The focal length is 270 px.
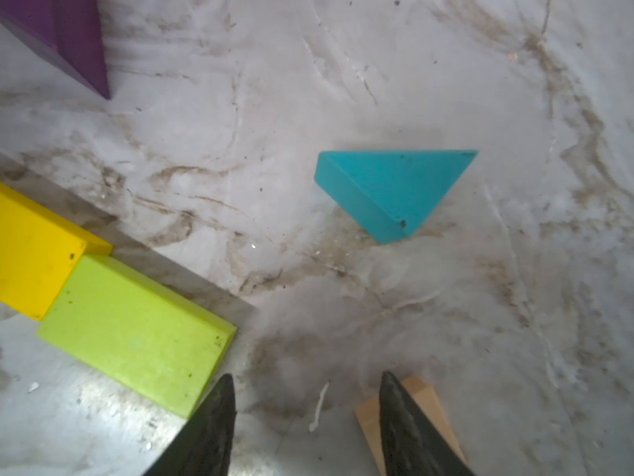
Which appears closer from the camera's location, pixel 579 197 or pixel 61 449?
pixel 61 449

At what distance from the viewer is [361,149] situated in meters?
0.12

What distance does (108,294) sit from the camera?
0.09 metres

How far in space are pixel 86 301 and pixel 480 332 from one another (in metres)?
0.15

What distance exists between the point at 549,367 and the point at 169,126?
0.19 meters

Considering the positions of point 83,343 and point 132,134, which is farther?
point 132,134

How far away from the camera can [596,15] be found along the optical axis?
0.15 meters

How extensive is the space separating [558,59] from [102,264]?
22.7cm

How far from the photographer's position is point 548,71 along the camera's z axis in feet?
0.46

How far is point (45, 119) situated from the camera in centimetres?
11.1

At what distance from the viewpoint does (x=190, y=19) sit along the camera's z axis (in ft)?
0.40

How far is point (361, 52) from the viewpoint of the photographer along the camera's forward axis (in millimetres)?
130

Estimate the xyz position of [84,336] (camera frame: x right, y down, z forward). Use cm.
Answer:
(-8.0, 3.2, 8.9)

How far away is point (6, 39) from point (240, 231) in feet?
0.43

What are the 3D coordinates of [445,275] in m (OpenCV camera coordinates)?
(0.057, 0.016, 0.120)

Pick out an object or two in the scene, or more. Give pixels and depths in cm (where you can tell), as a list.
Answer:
- teal wedge (391, 189): 9.3 cm
- tan brick (419, 395)

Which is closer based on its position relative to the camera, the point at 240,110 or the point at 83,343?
the point at 83,343

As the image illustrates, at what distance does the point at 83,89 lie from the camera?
0.11 m
